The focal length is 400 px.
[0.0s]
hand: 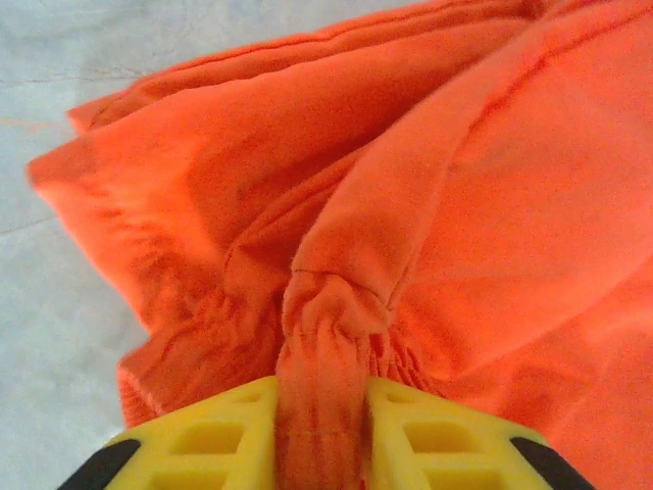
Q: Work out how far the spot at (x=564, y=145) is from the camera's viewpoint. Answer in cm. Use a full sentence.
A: The camera sees the spot at (x=564, y=145) at a depth of 14.9 cm.
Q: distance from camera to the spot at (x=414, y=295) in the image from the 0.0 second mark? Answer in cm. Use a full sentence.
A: From where the picture was taken, the spot at (x=414, y=295) in the image from the 0.0 second mark is about 14.4 cm away.
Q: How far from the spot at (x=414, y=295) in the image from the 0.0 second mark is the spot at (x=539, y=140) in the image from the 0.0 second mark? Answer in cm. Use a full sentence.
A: Measured in 3D, the distance from the spot at (x=539, y=140) in the image from the 0.0 second mark to the spot at (x=414, y=295) in the image from the 0.0 second mark is 7.4 cm.
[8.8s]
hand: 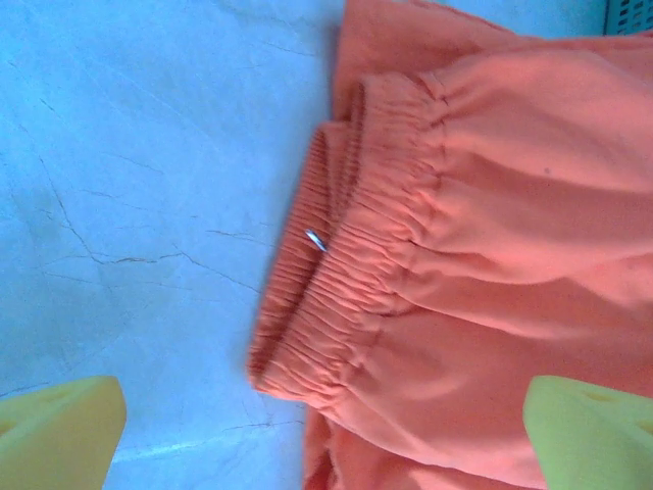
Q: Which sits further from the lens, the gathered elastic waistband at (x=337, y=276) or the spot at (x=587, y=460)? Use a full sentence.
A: For the spot at (x=587, y=460) versus the gathered elastic waistband at (x=337, y=276), the deeper object is the gathered elastic waistband at (x=337, y=276).
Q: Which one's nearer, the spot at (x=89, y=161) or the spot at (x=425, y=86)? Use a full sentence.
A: Between the spot at (x=89, y=161) and the spot at (x=425, y=86), the one that comes first in depth is the spot at (x=89, y=161).
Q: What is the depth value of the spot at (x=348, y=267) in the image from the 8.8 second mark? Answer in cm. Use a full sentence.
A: By my estimate, the spot at (x=348, y=267) in the image from the 8.8 second mark is 19.1 cm from the camera.
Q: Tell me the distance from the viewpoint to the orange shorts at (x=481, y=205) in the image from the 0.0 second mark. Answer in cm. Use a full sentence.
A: Measured from the camera, the orange shorts at (x=481, y=205) in the image from the 0.0 second mark is 14.6 cm away.
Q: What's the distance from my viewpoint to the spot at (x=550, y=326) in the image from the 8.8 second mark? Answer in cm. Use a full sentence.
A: In camera coordinates, the spot at (x=550, y=326) in the image from the 8.8 second mark has a depth of 19.1 cm.
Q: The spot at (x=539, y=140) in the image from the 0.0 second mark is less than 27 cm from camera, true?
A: Yes.
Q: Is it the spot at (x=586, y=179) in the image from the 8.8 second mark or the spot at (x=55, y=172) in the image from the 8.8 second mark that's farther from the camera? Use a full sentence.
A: Of the spot at (x=586, y=179) in the image from the 8.8 second mark and the spot at (x=55, y=172) in the image from the 8.8 second mark, the more remote from the camera is the spot at (x=586, y=179) in the image from the 8.8 second mark.
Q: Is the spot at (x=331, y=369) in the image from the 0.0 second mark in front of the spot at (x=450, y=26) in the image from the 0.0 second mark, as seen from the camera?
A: Yes.
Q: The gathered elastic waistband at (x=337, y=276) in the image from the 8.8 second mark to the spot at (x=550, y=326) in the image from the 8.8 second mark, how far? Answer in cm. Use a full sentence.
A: The spot at (x=550, y=326) in the image from the 8.8 second mark lies at a distance from the gathered elastic waistband at (x=337, y=276) in the image from the 8.8 second mark of about 10.6 cm.
